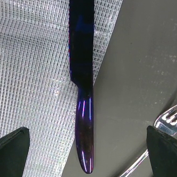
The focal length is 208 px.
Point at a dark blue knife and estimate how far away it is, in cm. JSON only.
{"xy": [84, 120], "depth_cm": 19.1}
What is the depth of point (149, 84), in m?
0.180
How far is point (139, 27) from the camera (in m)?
0.160
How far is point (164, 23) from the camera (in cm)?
15.9
